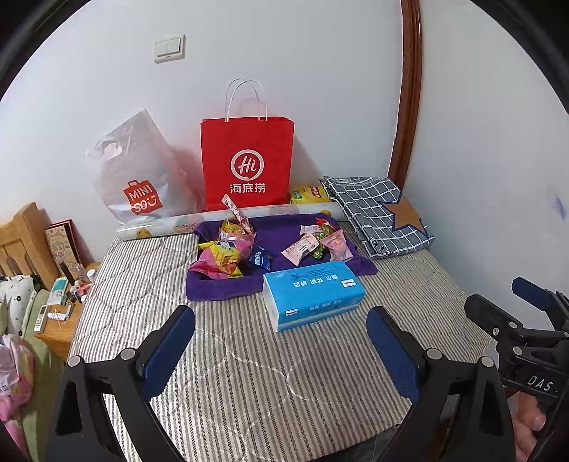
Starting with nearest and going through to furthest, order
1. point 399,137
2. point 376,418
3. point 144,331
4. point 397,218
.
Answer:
point 376,418 → point 144,331 → point 397,218 → point 399,137

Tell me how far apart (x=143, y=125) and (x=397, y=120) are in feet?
2.727

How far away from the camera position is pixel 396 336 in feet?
0.259

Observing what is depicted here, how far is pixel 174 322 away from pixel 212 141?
19.29 inches

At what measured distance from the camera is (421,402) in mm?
44

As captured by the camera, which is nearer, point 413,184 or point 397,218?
point 397,218

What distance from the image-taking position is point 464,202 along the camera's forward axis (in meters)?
0.485

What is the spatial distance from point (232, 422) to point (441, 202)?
0.803m

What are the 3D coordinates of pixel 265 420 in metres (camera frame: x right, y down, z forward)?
(-0.020, 0.227, 0.219)

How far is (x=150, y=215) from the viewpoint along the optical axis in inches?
19.49

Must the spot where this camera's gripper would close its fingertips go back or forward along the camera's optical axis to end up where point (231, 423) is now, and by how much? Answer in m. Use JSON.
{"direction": "forward", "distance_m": 0.080}

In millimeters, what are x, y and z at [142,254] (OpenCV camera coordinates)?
(-341, 19, 460)

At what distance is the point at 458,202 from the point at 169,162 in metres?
0.836

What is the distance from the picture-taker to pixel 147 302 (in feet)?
1.161

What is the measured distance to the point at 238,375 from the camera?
27.0 cm

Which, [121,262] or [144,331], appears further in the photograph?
[121,262]

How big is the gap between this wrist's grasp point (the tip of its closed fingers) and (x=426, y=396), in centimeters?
9.7

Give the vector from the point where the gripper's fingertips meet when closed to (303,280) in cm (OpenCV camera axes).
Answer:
(3.6, 1.9, 22.1)

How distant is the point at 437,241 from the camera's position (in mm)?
625

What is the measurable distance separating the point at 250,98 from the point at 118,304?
619 mm

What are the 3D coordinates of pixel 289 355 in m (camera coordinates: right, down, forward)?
(0.012, 0.165, 0.303)

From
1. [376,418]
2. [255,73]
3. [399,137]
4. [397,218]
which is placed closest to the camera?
[376,418]

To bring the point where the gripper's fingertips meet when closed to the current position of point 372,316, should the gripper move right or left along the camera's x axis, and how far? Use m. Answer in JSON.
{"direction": "right", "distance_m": 0.048}

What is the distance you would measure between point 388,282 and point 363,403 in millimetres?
276

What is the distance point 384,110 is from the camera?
615mm

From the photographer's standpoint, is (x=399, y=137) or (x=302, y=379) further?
(x=399, y=137)

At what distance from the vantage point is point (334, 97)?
562 mm
